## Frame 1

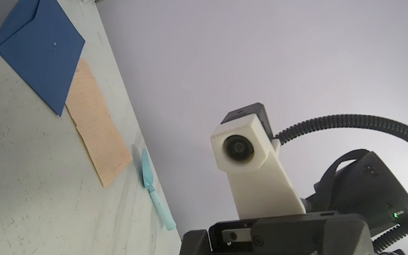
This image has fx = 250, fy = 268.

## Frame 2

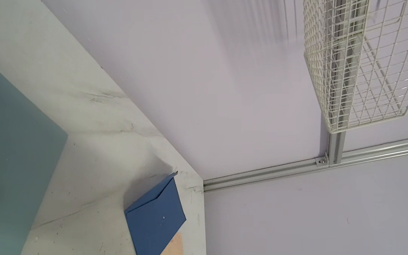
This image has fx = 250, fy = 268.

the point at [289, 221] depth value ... 729 millimetres
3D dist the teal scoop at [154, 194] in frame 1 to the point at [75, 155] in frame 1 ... 276 millimetres
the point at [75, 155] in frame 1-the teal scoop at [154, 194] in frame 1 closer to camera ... the point at [75, 155] in frame 1
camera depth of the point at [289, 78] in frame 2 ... 523 millimetres
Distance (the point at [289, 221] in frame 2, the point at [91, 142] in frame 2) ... 597 millimetres
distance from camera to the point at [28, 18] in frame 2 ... 314 millimetres
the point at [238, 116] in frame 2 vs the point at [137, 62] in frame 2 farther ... the point at [238, 116] in frame 2
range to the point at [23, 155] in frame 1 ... 277 millimetres
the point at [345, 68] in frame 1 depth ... 710 millimetres
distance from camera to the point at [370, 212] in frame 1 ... 216 millimetres
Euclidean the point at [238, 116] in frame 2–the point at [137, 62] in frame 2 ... 254 millimetres
